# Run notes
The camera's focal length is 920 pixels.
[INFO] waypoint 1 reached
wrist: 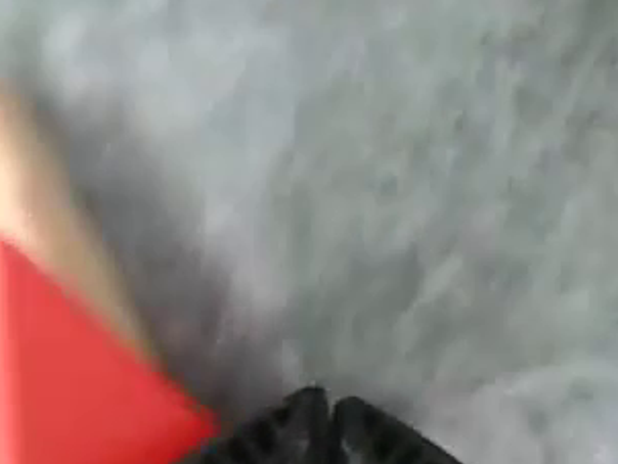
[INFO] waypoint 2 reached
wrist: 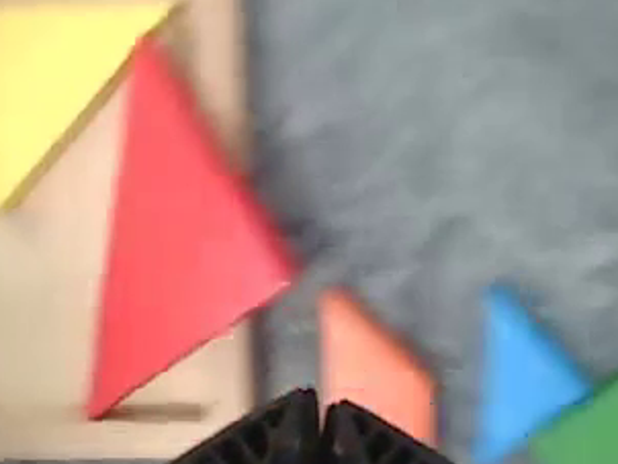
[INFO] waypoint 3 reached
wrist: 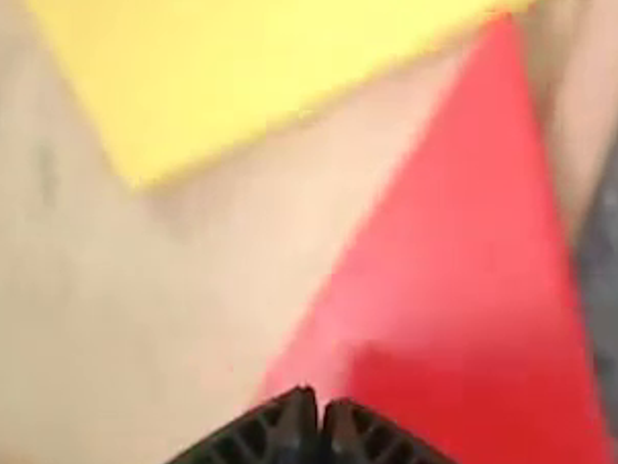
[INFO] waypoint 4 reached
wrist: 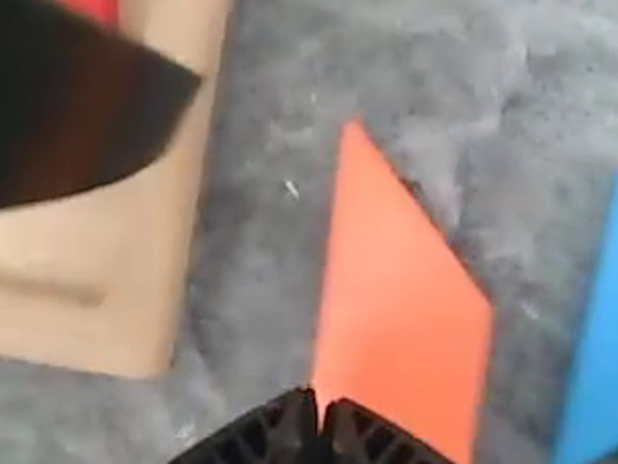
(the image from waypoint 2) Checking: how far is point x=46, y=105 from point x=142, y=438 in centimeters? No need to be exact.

Roughly 8 cm

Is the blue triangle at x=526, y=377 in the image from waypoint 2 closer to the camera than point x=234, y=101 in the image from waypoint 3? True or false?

False

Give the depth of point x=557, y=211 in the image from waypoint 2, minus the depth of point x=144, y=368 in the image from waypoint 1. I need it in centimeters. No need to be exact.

10 cm

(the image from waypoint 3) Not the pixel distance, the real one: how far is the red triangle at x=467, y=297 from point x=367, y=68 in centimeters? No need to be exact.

Roughly 4 cm

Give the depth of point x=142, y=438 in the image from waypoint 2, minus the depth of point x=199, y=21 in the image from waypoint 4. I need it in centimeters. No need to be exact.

9 cm

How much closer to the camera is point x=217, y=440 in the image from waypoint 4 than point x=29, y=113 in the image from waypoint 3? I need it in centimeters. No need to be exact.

4 cm

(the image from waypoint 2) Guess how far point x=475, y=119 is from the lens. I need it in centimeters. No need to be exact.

Roughly 22 cm

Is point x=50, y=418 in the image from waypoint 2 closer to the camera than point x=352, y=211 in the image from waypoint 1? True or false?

False

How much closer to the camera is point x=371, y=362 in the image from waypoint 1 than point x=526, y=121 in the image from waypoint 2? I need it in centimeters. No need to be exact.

9 cm

